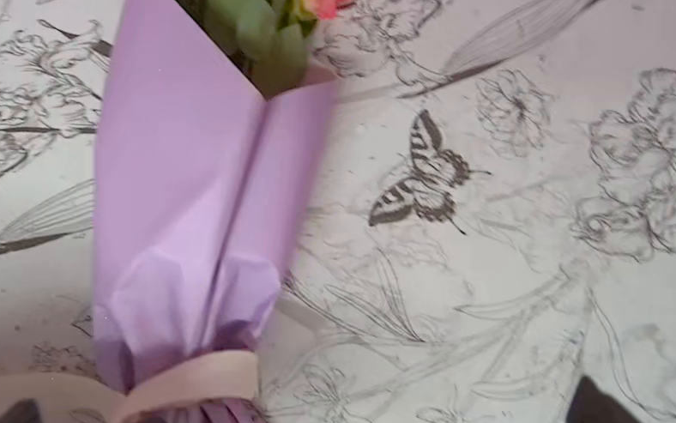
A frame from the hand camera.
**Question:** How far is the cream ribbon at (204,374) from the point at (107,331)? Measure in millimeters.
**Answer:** About 67 mm

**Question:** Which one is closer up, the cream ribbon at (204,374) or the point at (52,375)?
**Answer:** The cream ribbon at (204,374)

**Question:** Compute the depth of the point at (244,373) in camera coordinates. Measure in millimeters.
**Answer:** About 356 mm

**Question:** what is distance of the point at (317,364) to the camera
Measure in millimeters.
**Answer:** About 402 mm

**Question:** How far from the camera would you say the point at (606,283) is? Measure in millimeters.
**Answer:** About 404 mm

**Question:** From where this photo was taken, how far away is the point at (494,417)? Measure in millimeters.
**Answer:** About 391 mm

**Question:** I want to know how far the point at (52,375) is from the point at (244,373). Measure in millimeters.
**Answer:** About 150 mm

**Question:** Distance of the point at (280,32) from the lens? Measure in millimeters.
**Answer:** About 409 mm

